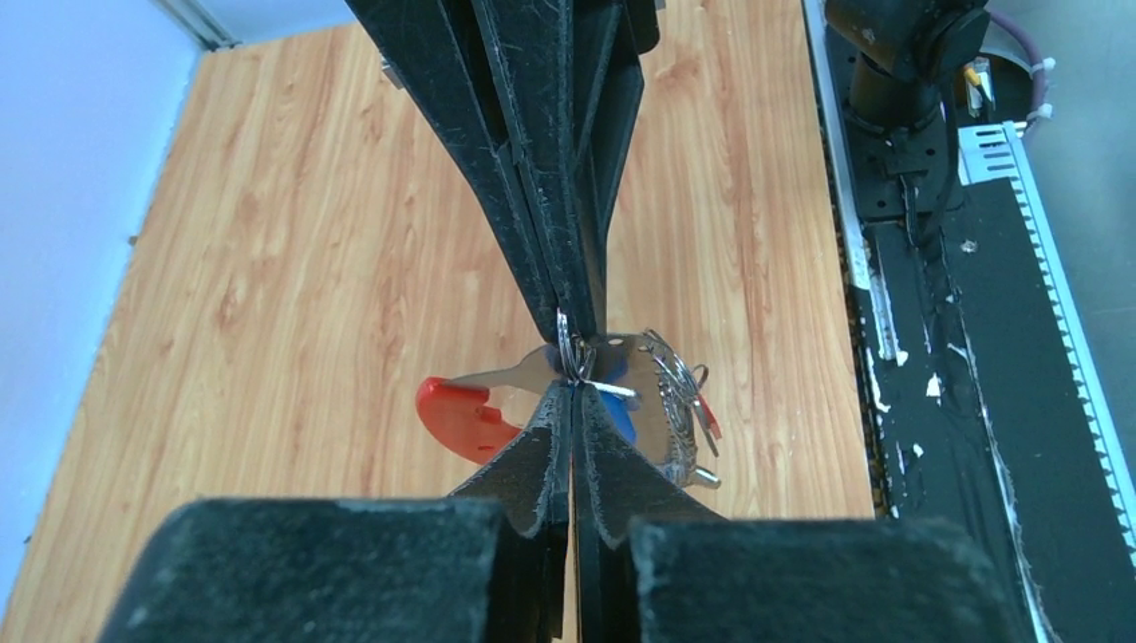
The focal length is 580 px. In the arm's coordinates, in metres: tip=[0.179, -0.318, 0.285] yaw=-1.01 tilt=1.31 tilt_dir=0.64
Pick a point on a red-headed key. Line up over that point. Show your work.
Red-headed key: pixel (462, 415)
Spot straight below the gripper: (689, 508)
Error right in the picture ≈ -0.036 m
Error up in the picture ≈ 0.000 m
Picture right, in the arm's axes = (cos(yaw), sin(yaw)) = (cos(-1.01), sin(-1.01)) = (0.532, -0.847)
Picture up, in the arm's axes = (-sin(yaw), cos(yaw)) = (0.847, 0.532)
Move = error right × picture right + error up × picture up = -0.036 × (0.532, -0.847) + 0.000 × (0.847, 0.532) = (-0.019, 0.030) m
Goal = tip + move = (0.179, -0.318) + (-0.019, 0.030) = (0.160, -0.288) m
Distance to move = √((-0.019)² + 0.030²) = 0.036 m
Already lined up (within 0.02 m)? 0.036 ≥ 0.02, so no
